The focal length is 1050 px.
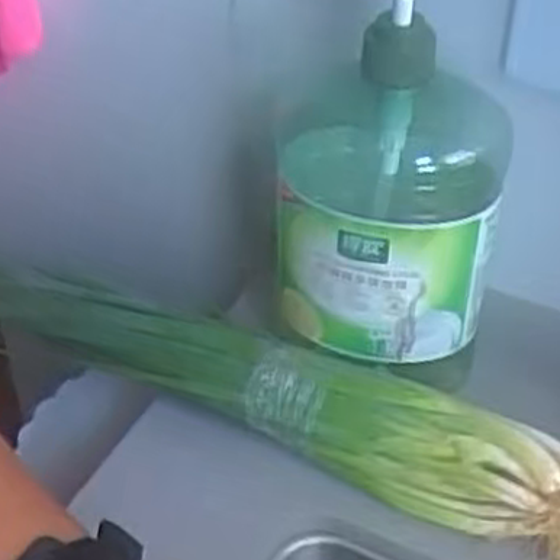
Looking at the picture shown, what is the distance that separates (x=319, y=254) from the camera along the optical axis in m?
0.566

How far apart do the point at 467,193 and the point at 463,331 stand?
0.097 m

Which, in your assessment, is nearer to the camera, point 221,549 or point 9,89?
point 221,549

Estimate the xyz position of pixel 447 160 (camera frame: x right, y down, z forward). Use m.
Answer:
(0.083, -0.059, 0.513)

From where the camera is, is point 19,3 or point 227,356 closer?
point 227,356

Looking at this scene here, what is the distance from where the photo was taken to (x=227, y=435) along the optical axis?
602 mm

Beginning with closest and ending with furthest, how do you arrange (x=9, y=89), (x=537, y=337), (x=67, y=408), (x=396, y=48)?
(x=396, y=48)
(x=537, y=337)
(x=67, y=408)
(x=9, y=89)

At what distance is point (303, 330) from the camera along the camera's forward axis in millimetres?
614

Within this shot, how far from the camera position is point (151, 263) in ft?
2.786

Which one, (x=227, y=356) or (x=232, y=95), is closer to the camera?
(x=227, y=356)

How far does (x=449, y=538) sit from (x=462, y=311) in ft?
0.403

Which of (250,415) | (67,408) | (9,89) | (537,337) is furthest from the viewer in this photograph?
(9,89)

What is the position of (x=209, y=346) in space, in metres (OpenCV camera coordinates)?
(-0.040, 0.038, 0.603)

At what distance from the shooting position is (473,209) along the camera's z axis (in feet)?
1.740

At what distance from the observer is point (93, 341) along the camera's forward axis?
2.072ft

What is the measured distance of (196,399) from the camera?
23.89 inches

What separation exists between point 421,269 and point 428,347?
6.0 centimetres

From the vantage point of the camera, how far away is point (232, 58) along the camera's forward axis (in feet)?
2.291

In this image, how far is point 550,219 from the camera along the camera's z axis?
672mm

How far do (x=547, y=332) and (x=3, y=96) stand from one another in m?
0.500

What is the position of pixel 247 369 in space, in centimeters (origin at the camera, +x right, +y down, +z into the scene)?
(-1.8, 5.0, 59.2)

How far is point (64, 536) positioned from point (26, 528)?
1.5 cm

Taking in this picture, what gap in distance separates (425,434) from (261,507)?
0.339ft
